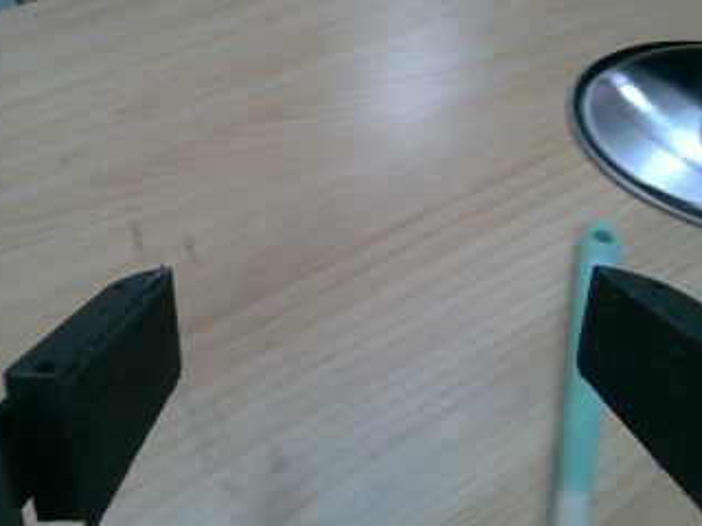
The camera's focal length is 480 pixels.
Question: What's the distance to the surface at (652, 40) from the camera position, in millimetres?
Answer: Approximately 284 mm

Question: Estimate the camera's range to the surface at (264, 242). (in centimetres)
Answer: Approximately 20.1 cm

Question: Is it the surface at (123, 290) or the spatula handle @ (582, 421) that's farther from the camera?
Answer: The spatula handle @ (582, 421)

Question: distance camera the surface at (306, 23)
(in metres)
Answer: Approximately 0.311 m

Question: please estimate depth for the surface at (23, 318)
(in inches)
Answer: Approximately 7.1 in

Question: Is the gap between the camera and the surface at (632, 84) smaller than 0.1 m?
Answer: Nope

